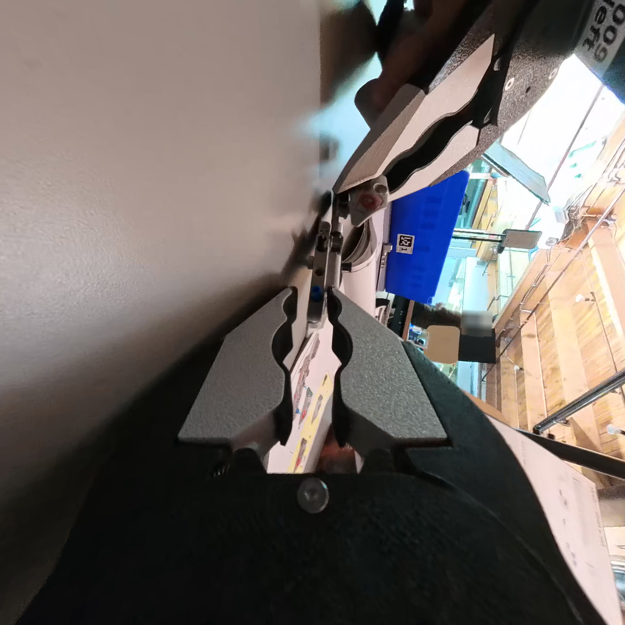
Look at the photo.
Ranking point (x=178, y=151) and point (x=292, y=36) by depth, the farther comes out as point (x=292, y=36).
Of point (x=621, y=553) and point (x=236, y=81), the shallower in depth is point (x=236, y=81).
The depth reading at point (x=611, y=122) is 399 centimetres.
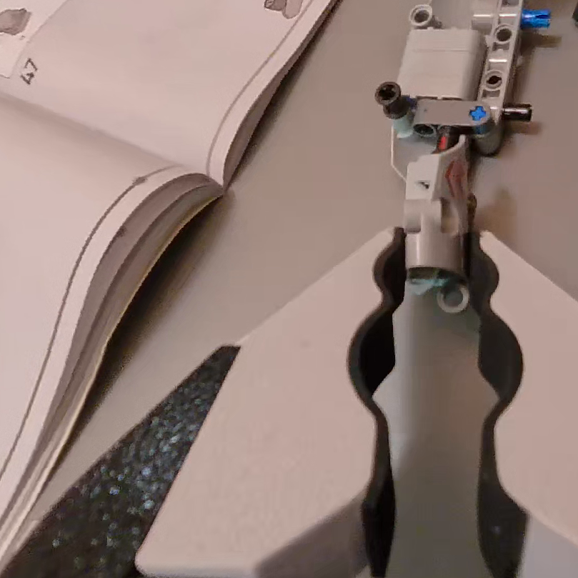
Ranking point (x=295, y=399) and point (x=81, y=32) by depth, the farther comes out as point (x=81, y=32).
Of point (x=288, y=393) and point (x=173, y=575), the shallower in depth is point (x=173, y=575).
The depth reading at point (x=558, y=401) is 8 centimetres.
